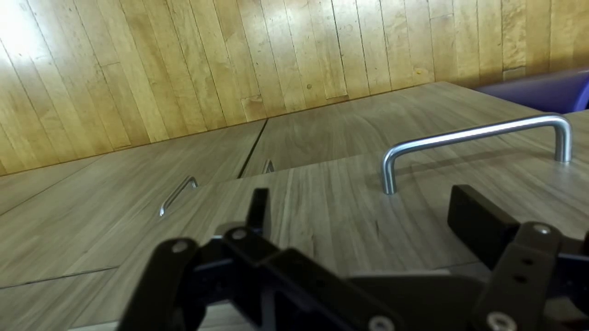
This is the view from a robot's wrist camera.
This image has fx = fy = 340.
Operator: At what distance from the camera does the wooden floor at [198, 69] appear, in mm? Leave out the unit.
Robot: 887
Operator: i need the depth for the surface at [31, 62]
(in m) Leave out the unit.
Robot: 0.907
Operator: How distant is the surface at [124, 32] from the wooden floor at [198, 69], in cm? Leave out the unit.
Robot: 20.3
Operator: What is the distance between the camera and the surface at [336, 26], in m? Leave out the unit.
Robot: 0.845
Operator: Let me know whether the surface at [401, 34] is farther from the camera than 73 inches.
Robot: no
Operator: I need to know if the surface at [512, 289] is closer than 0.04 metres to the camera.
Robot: no
